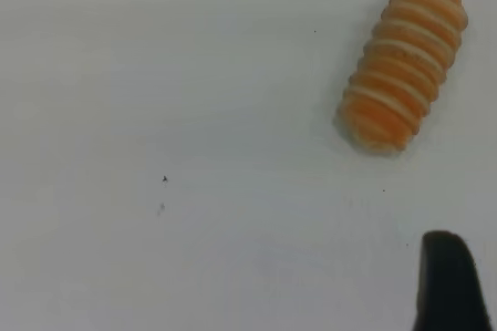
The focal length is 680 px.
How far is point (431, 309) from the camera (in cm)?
10.2
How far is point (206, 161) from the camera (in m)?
0.482
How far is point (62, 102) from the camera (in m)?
0.495
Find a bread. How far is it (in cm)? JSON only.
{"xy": [403, 64], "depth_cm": 47.9}
